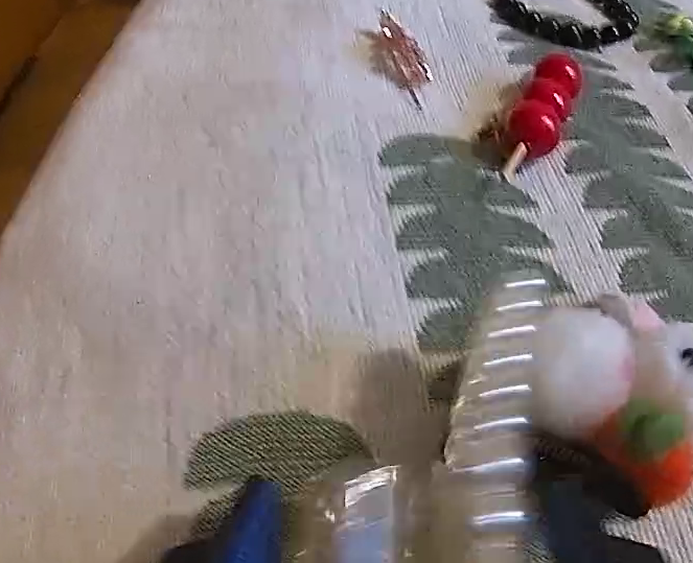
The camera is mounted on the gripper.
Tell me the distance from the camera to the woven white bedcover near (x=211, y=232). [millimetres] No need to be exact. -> 198
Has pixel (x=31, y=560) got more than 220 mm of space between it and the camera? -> nope
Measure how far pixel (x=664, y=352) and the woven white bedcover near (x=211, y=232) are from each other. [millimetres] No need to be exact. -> 135
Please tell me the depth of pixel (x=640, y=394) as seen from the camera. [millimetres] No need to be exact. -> 117
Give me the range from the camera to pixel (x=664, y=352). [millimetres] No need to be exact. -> 120
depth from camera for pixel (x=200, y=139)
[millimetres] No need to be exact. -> 230
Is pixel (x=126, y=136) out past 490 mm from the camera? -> nope
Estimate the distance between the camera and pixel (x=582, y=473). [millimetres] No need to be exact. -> 119
